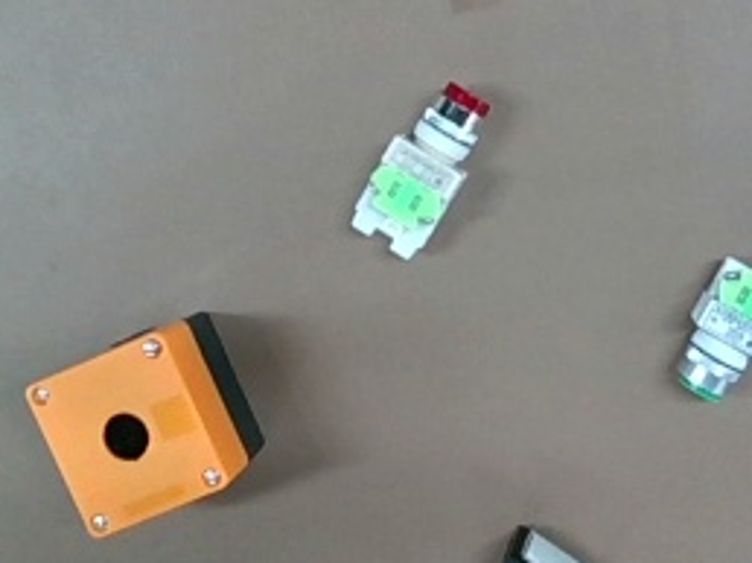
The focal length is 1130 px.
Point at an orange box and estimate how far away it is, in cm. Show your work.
Position in the image: (147, 427)
Opposite edges: (58, 465), (240, 385)
Apparent size = sqrt((240 - 58)^2 + (465 - 385)^2) = 199 px
Real size ≈ 8.9 cm
Distance from the camera = focal length * real size / apparent size = 1130 * 8.9 / 199 = 50.5 cm
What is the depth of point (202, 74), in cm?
55.0
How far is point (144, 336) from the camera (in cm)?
50.3
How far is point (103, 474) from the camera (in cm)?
50.9
